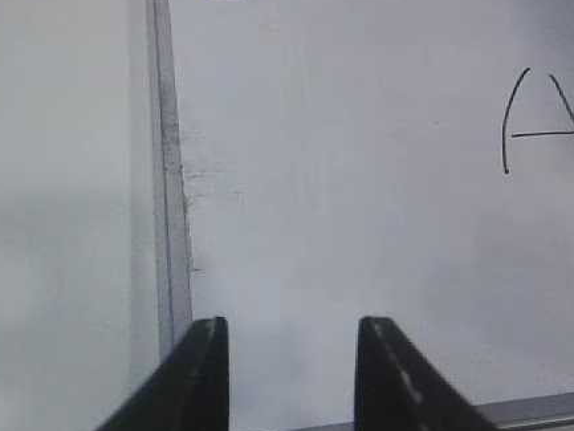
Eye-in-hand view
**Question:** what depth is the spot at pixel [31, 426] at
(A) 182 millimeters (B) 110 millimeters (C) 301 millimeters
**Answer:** C

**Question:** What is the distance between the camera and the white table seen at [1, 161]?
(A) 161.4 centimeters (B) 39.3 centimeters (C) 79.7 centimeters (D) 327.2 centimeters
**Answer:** B

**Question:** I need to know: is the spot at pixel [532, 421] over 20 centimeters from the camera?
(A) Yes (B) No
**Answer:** A

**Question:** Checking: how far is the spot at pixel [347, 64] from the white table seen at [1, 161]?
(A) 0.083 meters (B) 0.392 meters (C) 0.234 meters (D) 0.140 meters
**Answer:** C

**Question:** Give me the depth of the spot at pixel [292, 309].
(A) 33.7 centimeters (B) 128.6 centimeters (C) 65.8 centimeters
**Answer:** A

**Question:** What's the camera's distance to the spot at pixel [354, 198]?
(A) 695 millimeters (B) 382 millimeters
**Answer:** B

